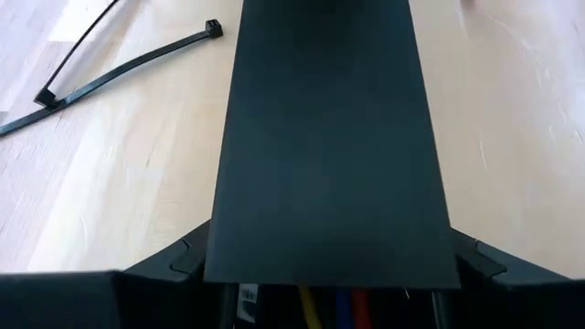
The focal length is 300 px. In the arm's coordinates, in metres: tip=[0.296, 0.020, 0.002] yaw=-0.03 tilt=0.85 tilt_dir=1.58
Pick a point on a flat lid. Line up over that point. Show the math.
Flat lid: pixel (325, 137)
Going straight down, the gripper lands at: (322, 218)
Error right in the picture ≈ 0.000 m
Error up in the picture ≈ 0.007 m
Picture right, in the arm's axes = (cos(yaw), sin(yaw)) = (cos(-0.03), sin(-0.03)) = (1.000, -0.030)
Picture up, in the arm's axes = (-sin(yaw), cos(yaw)) = (0.030, 1.000)
Move = error right × picture right + error up × picture up = 0.000 × (1.000, -0.030) + 0.007 × (0.030, 1.000) = (0.000, 0.007) m
Target = tip + move = (0.296, 0.020) + (0.000, 0.007) = (0.296, 0.027) m
Length of the move = √(0.000² + 0.007²) = 0.007 m
Already lined up (within 0.02 m)? 0.007 < 0.02, so yes
